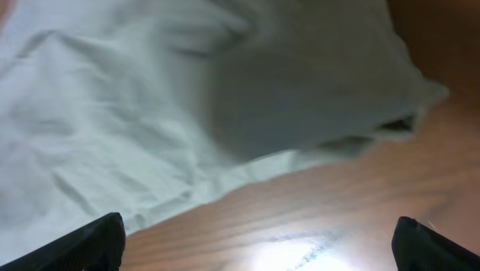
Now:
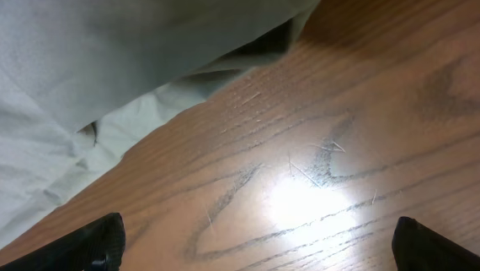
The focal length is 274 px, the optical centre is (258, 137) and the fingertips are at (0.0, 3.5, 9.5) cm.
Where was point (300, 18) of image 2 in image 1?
[422, 109]
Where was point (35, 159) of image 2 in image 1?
[159, 179]
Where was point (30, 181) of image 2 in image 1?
[145, 198]
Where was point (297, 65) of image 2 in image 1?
[405, 145]
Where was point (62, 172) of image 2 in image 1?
[173, 196]
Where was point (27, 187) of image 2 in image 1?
[140, 203]
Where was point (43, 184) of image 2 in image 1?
[151, 203]
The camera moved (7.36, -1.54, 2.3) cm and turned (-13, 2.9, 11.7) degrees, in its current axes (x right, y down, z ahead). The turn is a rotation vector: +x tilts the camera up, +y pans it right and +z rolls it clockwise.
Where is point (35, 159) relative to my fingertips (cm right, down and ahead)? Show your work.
Same point in image 1: (159, 179)
Lens distortion: small
With the camera's turn undone = (159, 179) rotated by (13, -2.9, -11.7) degrees = (149, 138)
Parallax in x = 149 - 35 = 114 px
Pixels from centre = 149 - 258 = -109 px
Depth = (focal length * move right - pixels from centre * move ahead) / parallax = (274 * 7.36 - (-109) * 2.3) / 114 = (2016.64 - (-250.7)) / 114 = 2267.34 / 114 = 19.9 cm
Right of the camera ≈ -16.4 cm
Down from the camera ≈ 1.6 cm
From the fingertips = (right, down, depth) - fingertips = (-16.4, 1.6, 19.9) - (0.0, 3.5, 9.5) = (-16.4, -1.9, 10.4) cm
Between the fingers? no
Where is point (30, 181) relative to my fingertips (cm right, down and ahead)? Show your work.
Same point in image 1: (145, 198)
Lens distortion: small
With the camera's turn undone = (145, 198) rotated by (13, -2.9, -11.7) degrees = (141, 158)
Parallax in x = 141 - 30 = 111 px
Pixels from centre = 141 - 258 = -117 px
Depth = (focal length * move right - pixels from centre * move ahead) / parallax = (274 * 7.36 - (-117) * 2.3) / 111 = (2016.64 - (-269.1)) / 111 = 2285.74 / 111 = 20.6 cm
Right of the camera ≈ -17.4 cm
Down from the camera ≈ 3.3 cm
From the fingertips = (right, down, depth) - fingertips = (-17.4, 3.3, 20.6) - (0.0, 3.5, 9.5) = (-17.4, -0.2, 11.1) cm
Between the fingers? no
